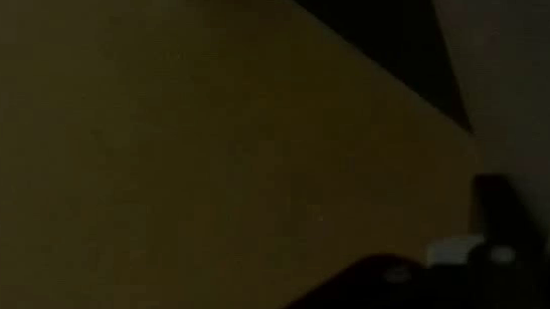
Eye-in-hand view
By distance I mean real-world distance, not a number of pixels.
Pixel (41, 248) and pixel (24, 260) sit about 1.3 cm from each other.
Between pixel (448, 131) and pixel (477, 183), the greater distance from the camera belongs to pixel (448, 131).
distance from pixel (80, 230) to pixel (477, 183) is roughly 40.0 cm
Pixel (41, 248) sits 50.8 cm from the camera.
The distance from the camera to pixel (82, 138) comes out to 56.6 cm.
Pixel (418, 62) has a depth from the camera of 55.4 cm.
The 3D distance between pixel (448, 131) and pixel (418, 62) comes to 5.8 cm.
